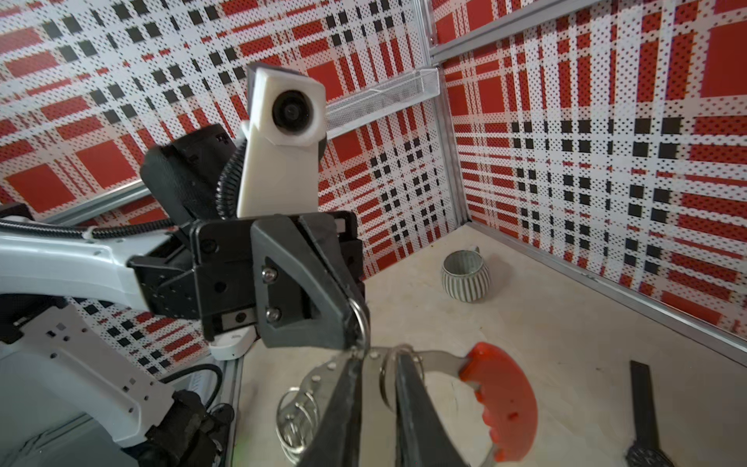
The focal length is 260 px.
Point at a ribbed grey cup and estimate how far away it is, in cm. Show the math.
Position in the image: (468, 261)
Endpoints: (456, 251), (474, 300)
Apparent span = sqrt((474 - 456)^2 + (300 - 251)^2) = 52 px
Actual span ≈ 10.8 cm
Depth = focal length * actual span / apparent span = 260 * 10.8 / 52 = 54.0 cm
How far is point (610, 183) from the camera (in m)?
0.455
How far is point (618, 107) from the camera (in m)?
0.396
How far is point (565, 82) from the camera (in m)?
0.444
